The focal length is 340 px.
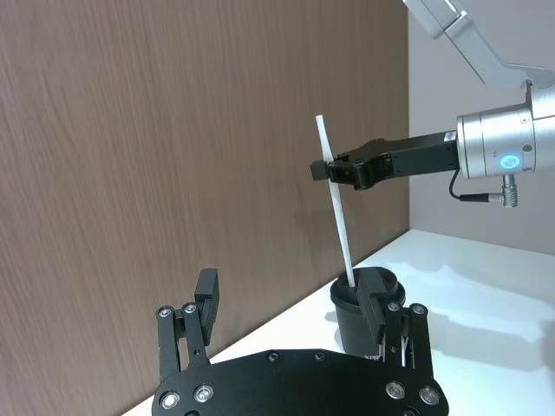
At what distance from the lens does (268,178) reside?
502mm

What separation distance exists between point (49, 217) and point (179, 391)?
28.0 centimetres

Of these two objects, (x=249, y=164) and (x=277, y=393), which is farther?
(x=249, y=164)

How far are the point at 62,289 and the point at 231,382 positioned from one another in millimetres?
296

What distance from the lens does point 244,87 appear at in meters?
0.448

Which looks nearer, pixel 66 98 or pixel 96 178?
pixel 66 98

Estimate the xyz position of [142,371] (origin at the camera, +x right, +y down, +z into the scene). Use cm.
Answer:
(-16.1, 19.5, 40.7)

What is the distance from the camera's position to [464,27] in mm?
253

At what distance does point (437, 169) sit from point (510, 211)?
0.500 metres

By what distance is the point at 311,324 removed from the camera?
0.526 meters

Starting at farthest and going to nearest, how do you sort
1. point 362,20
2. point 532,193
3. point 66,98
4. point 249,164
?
point 532,193
point 362,20
point 249,164
point 66,98

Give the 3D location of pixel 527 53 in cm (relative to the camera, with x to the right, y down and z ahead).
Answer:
(42.9, -26.8, 57.8)

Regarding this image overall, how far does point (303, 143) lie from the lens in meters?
0.542

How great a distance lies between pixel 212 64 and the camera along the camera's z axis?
41.2 centimetres

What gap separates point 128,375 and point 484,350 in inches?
17.46

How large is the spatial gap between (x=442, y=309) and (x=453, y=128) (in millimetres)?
379

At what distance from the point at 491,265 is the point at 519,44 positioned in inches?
15.55

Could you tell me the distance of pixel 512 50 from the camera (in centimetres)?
59.0

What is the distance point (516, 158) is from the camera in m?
0.265

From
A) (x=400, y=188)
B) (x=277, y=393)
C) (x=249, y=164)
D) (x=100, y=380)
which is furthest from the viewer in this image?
(x=400, y=188)

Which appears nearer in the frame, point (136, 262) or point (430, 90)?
point (136, 262)

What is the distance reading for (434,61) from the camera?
67.6 centimetres

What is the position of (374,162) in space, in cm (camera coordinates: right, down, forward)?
(9.0, -4.3, 31.3)
